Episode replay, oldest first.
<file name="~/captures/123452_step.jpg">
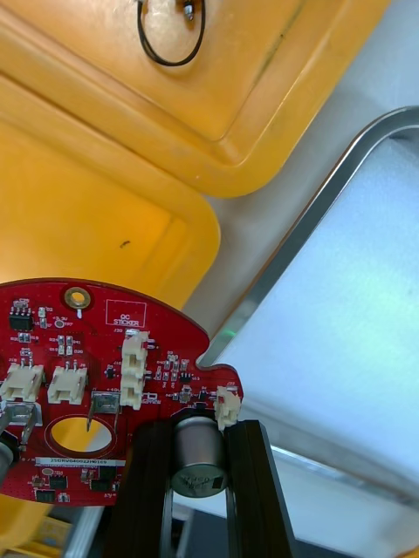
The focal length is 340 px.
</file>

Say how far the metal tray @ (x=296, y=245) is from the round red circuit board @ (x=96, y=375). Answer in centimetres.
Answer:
14.5 cm
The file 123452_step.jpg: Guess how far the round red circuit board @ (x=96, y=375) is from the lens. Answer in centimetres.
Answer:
9.9 cm
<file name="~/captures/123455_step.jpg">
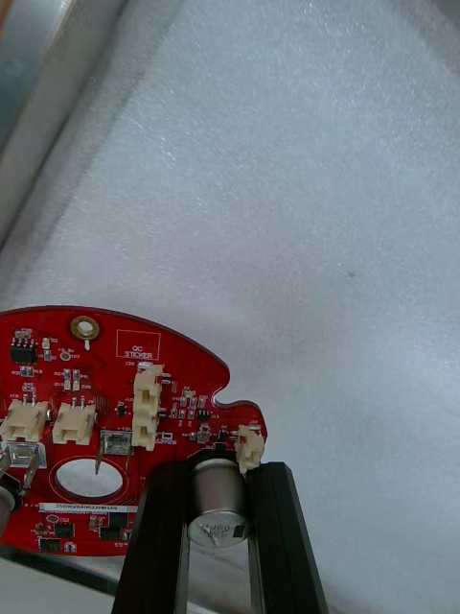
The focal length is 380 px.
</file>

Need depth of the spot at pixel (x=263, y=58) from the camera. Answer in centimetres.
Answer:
11.1 cm
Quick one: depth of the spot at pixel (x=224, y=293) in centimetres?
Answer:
13.9 cm
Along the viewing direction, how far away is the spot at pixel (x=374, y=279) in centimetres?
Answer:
14.1 cm
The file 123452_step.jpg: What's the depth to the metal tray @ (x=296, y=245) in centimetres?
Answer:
20.5 cm
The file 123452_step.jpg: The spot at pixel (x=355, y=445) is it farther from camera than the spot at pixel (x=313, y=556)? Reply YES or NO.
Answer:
NO
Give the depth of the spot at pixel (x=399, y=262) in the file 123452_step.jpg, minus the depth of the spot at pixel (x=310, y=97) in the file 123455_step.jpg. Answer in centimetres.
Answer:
12.7 cm
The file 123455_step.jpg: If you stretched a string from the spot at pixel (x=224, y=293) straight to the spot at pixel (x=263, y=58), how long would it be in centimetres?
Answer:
7.6 cm
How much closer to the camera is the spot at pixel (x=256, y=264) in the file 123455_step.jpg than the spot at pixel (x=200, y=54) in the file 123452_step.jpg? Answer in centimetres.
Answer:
5.1 cm
